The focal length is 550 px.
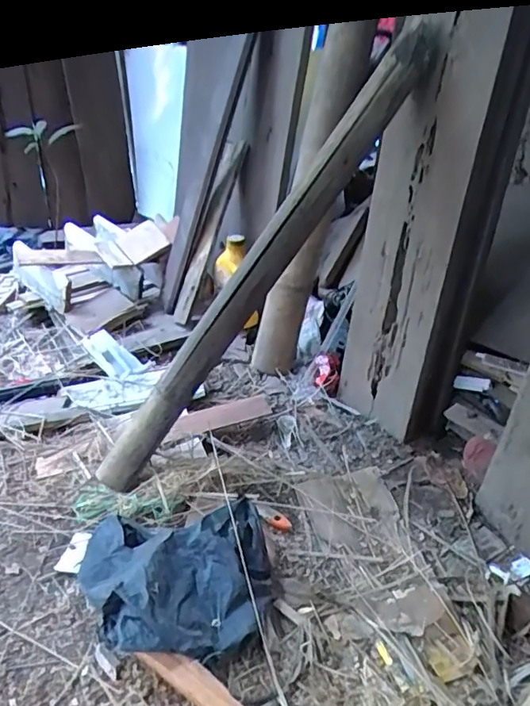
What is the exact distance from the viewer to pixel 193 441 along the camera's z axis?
2.989 ft

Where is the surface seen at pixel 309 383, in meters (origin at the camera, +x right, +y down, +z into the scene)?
(0.090, 0.061, 1.101)

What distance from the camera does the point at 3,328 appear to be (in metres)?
1.307

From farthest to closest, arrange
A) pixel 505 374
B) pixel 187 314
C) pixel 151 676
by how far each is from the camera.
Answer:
pixel 187 314
pixel 505 374
pixel 151 676

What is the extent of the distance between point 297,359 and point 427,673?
0.704 metres

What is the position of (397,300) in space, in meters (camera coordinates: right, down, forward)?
(0.224, -0.089, 0.928)

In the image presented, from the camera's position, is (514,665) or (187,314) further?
(187,314)

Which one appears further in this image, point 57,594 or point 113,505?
point 113,505

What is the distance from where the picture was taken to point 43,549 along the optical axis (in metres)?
0.754

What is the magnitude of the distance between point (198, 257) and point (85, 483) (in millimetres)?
617

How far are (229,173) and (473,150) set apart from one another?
0.630m

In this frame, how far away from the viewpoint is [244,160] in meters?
1.264

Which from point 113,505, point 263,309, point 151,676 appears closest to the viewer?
point 151,676

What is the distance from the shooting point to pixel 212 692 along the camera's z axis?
54.9 centimetres

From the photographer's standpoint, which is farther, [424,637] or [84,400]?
[84,400]

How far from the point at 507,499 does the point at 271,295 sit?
1.827 feet

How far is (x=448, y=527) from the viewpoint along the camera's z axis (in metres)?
0.799

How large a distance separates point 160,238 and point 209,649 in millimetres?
1058

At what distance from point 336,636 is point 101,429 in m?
0.512

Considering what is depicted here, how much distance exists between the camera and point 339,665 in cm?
61.7

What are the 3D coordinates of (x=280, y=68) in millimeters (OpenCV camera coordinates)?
(32, -587, 1131)

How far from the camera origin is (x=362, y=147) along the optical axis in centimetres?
81.3

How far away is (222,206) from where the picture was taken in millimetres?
1268
